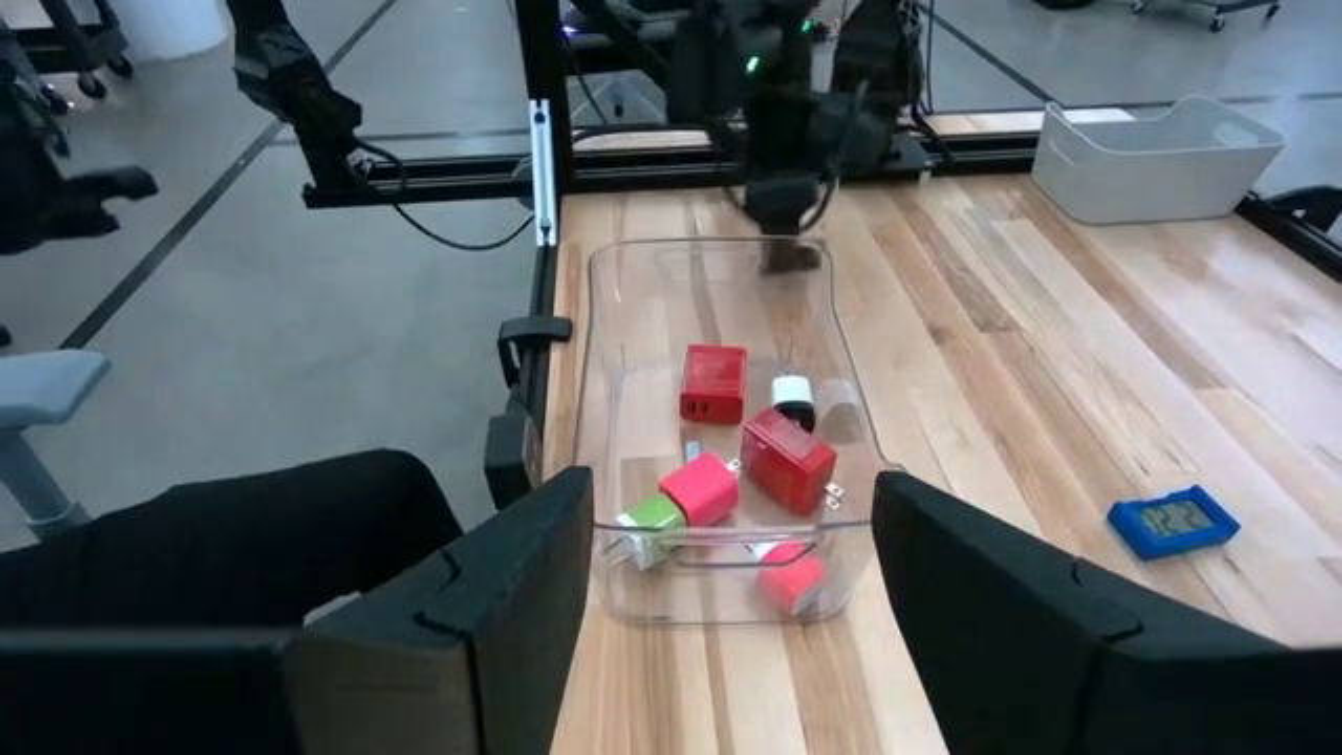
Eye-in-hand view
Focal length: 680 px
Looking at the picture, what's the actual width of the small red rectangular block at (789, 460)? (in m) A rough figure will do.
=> roughly 0.06 metres
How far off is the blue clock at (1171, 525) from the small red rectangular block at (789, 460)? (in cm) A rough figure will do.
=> roughly 24 centimetres
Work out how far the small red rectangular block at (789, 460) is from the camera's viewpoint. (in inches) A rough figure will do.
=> roughly 16 inches
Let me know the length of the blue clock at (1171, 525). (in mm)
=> roughly 68 millimetres
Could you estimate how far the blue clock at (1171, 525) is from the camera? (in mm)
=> roughly 410 millimetres
